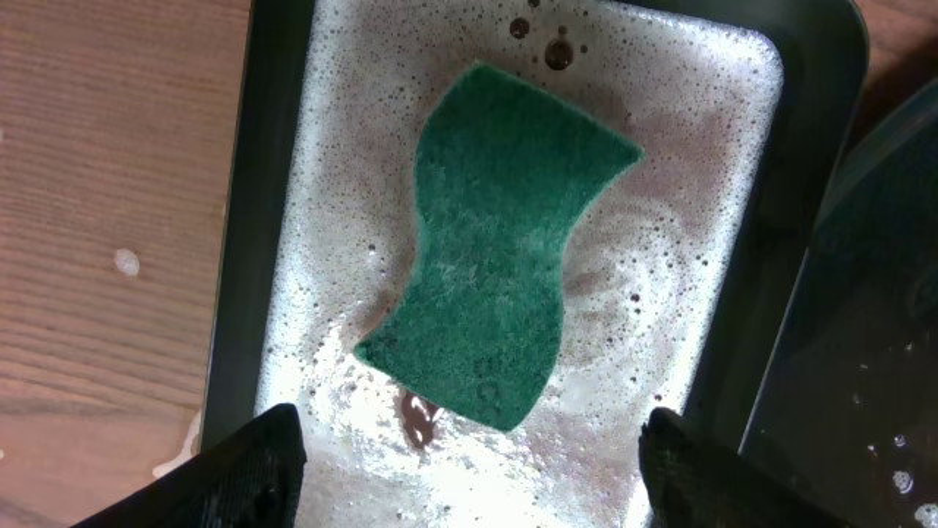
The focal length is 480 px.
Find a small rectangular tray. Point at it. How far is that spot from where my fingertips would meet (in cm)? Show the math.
Where the fingertips would meet: pixel (468, 433), depth ~ 9.5 cm
Small rectangular tray: pixel (311, 376), depth ~ 19.5 cm
Ahead = object depth - fingertip depth = 19.5 - 9.5 = 10.0 cm
Right of the fingertips ~ -6.5 cm
Down from the fingertips ~ 1.2 cm
Total distance = sqrt(ahead**2 + right**2 + down**2) = sqrt(10.0**2 + (-6.5)**2 + 1.2**2) = 12.0 cm
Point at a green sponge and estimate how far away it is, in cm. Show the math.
Location: (519, 160)
Edge pixels: (426, 398), (551, 96)
Apparent size = sqrt((551 - 426)**2 + (398 - 96)**2) = 327 px
True size ~ 11.2 cm
Depth = focal length * true size / apparent size = 480 * 11.2 / 327 = 16.4 cm
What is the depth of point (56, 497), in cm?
21.2
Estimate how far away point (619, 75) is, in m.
0.176
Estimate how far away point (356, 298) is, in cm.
19.0
